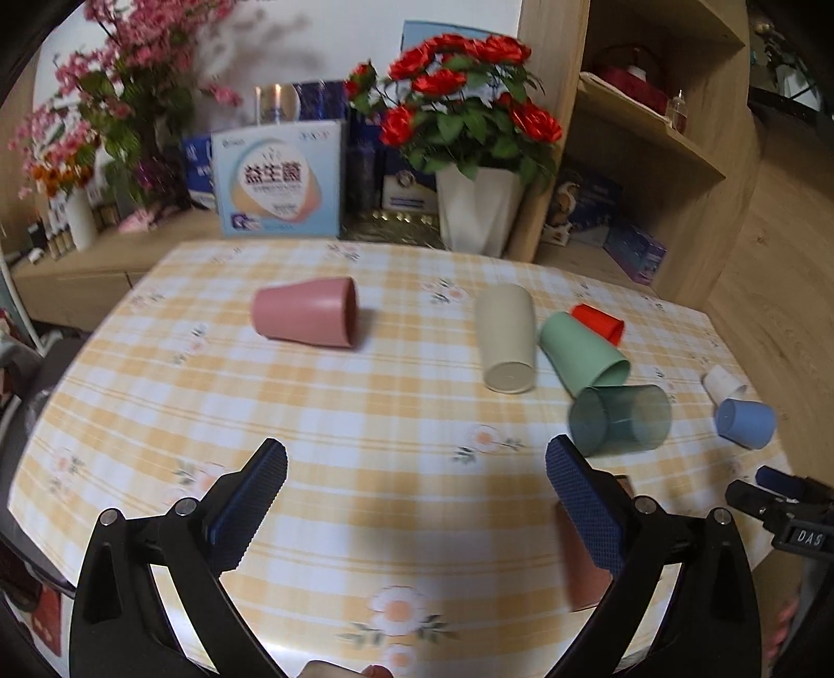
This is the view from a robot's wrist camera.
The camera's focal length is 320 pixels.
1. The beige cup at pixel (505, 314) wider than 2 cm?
Yes
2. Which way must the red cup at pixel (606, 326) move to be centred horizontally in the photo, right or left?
Left
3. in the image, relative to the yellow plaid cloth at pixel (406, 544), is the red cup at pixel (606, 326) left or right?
Right
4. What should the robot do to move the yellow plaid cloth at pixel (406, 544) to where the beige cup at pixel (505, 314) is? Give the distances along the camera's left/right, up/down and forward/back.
9.8 cm right, 17.6 cm up and 11.9 cm forward
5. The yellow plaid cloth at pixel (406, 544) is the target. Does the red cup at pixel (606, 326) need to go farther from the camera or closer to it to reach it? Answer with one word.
Closer
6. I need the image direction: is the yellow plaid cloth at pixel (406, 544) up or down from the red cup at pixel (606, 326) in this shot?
Down
